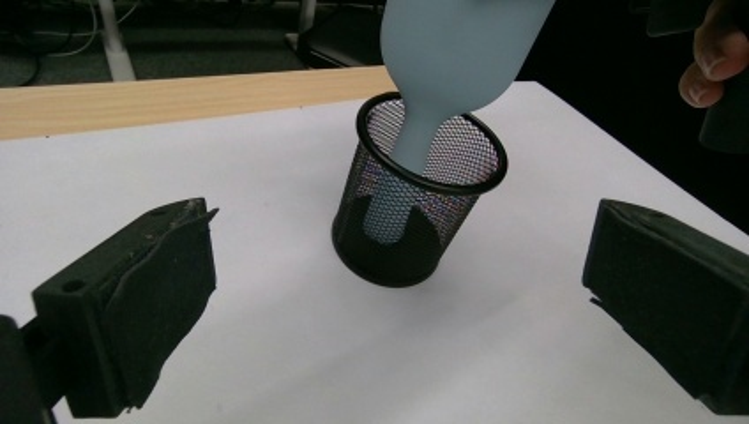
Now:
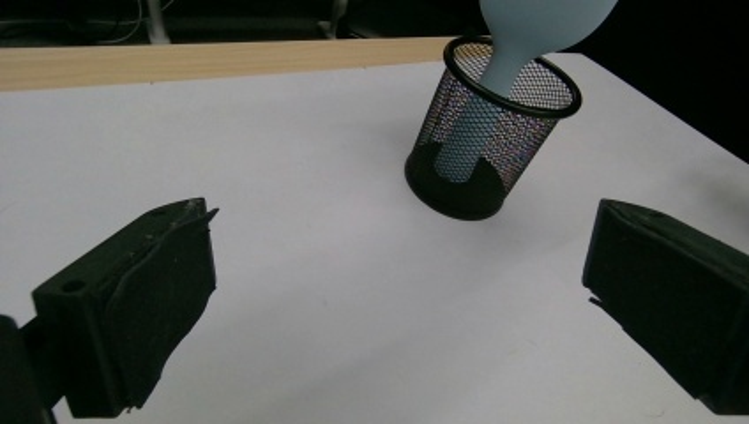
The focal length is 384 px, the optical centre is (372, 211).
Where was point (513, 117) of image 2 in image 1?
[428, 194]
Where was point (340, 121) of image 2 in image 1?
[265, 173]
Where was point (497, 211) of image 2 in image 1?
[430, 274]
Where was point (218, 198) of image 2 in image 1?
hidden
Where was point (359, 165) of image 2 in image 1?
[281, 227]
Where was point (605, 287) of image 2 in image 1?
on the gripper
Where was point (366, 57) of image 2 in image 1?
[308, 92]
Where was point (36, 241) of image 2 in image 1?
out of view
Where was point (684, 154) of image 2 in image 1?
[633, 190]
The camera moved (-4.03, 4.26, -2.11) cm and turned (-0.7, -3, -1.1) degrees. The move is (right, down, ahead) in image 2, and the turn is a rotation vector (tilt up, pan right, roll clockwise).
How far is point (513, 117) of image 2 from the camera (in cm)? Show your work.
In image 1: (428, 194)
Lens distortion: small
With the camera's turn undone = (428, 194) rotated by (0.7, 3, 1.1) degrees = (449, 190)
Disparity in y = 190 - 117 = 73 px
Pixels from centre = 190 - 211 = -21 px
Depth = (focal length * move down - pixels from centre * move ahead) / disparity = (384 * 4.26 - (-21) * (-2.11)) / 73 = (1635.84 - 44.31) / 73 = 1591.53 / 73 = 21.8 cm
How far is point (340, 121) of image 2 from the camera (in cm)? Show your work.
In image 1: (265, 173)
Lens distortion: small
With the camera's turn undone = (265, 173) rotated by (0.7, 3, 1.1) degrees = (287, 167)
Disparity in x = 287 - 340 = -53 px
Pixels from centre = 287 - 372 = -85 px
Depth = (focal length * move right - pixels from centre * move ahead) / disparity = (384 * (-4.03) - (-85) * (-2.11)) / (-53) = (-1547.52 - 179.35) / (-53) = -1726.87 / (-53) = 32.6 cm
